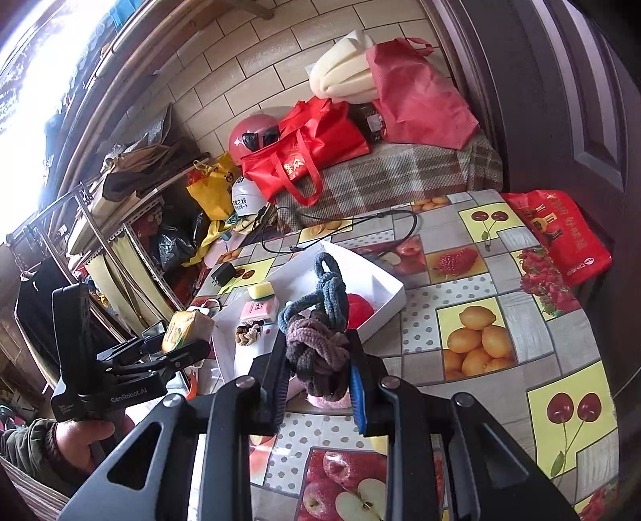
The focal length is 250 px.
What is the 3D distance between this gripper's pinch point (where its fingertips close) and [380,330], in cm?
24.4

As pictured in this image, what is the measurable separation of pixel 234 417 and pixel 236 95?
1.20 m

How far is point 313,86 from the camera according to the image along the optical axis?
618mm

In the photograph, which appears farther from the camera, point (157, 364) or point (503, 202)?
point (503, 202)

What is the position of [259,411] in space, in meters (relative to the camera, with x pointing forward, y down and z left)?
(0.069, 0.046, 0.019)

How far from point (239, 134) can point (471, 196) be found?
79.9cm

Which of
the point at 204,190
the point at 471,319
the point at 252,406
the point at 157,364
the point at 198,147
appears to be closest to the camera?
the point at 252,406

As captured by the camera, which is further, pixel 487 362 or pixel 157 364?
pixel 487 362

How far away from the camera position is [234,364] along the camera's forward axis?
1.230 feet

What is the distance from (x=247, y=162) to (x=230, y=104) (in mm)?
442

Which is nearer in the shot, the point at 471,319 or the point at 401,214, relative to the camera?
the point at 471,319

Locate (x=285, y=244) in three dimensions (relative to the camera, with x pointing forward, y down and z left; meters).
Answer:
(0.697, -0.075, 0.095)

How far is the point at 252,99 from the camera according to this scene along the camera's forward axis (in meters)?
0.86

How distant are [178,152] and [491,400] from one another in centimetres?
134.2

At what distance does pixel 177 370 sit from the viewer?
0.560 feet

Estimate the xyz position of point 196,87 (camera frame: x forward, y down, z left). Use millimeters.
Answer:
(832, -881, 585)

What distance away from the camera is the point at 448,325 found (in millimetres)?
305

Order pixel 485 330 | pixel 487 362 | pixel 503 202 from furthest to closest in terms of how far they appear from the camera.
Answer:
pixel 503 202 > pixel 485 330 > pixel 487 362

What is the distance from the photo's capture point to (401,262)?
443 mm

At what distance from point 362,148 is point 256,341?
60.4cm

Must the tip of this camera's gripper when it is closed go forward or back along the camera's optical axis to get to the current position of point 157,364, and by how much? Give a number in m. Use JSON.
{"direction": "forward", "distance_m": 0.028}

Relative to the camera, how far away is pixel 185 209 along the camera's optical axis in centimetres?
112.0

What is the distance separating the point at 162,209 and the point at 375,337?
125.8 cm

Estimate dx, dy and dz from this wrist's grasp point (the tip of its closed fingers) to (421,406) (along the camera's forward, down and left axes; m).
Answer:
(-0.067, 0.005, -0.030)

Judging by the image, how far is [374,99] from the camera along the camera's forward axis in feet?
2.09

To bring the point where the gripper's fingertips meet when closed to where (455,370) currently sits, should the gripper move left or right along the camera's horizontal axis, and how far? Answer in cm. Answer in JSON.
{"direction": "right", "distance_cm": 16.8}

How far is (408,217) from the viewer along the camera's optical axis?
1.797ft
